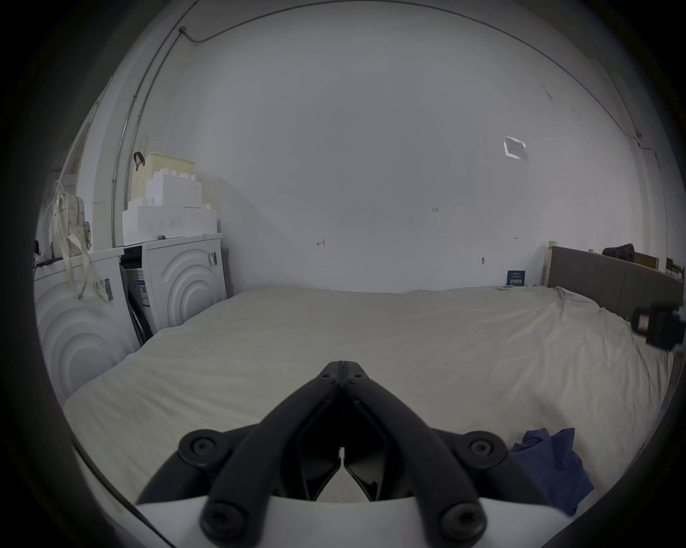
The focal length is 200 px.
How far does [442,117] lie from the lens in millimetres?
893

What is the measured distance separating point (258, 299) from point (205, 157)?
3.710 ft

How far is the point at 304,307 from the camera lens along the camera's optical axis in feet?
2.77

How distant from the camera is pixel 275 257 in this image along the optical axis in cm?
117.7

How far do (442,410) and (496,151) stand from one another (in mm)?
1452

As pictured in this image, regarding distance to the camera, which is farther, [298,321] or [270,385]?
[298,321]

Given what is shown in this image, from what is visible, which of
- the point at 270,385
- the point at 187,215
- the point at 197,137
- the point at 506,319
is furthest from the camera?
the point at 197,137

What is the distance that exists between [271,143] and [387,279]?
1.09 m

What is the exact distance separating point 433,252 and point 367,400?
114.3 centimetres

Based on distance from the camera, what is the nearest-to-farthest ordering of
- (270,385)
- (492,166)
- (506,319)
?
1. (270,385)
2. (506,319)
3. (492,166)

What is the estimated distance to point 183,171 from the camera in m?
0.88

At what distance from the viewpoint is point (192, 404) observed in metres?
0.28

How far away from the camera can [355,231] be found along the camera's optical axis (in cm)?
110.0

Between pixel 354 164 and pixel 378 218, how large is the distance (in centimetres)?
33.4

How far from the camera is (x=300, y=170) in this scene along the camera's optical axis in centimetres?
105.1

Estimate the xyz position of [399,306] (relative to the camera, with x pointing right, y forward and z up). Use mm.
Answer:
(244, 856, -140)

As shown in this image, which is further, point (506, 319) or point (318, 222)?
point (318, 222)

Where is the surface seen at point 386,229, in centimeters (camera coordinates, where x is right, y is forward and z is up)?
(23.3, 108.2, 24.9)

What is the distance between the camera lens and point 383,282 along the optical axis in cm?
114.1

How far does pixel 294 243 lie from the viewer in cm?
114.7

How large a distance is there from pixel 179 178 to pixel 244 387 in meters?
1.01

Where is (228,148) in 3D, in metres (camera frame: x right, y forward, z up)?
(-0.772, 1.048, 0.853)

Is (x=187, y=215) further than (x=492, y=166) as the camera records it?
No
